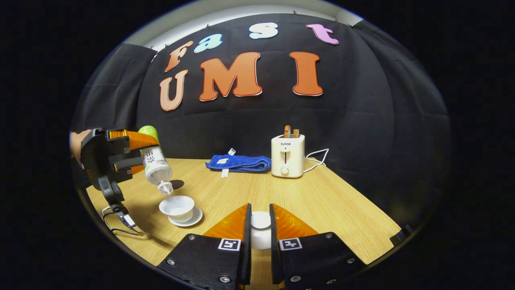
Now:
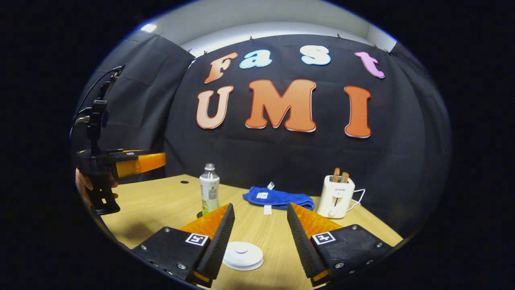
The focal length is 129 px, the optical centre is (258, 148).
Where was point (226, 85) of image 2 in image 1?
[182, 70]
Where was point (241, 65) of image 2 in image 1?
[195, 50]
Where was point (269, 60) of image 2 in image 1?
[220, 41]
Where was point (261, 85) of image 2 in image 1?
[210, 64]
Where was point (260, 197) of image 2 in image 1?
[219, 163]
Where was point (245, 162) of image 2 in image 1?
[204, 134]
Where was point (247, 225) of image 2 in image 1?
[201, 188]
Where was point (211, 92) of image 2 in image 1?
[170, 78]
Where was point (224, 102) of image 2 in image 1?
[181, 84]
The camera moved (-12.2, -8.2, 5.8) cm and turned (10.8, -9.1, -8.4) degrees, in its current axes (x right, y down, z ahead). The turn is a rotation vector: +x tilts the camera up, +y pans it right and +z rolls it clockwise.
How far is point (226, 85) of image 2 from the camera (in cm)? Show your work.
In image 1: (182, 70)
Lens distortion: too large to triangulate
Depth ≈ 76.2 cm
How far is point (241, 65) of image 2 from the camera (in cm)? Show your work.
In image 1: (195, 50)
Lens distortion: too large to triangulate
Depth ≈ 73.6 cm
